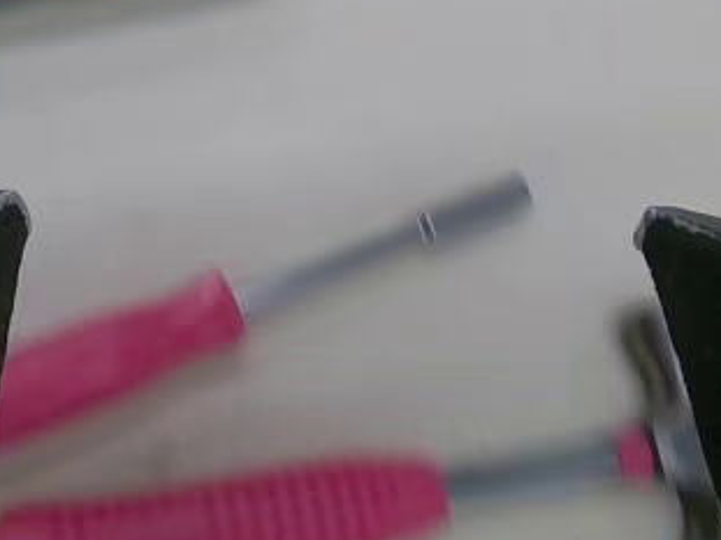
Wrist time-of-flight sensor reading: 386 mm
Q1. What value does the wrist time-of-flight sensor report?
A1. 386 mm

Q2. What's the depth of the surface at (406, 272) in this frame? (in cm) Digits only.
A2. 24.0

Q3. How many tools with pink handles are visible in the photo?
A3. Two tools

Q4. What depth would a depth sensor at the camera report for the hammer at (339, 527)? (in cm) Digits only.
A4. 20.6

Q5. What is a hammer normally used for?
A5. Driving in nails

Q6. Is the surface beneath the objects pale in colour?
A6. Yes, the surface is pale.

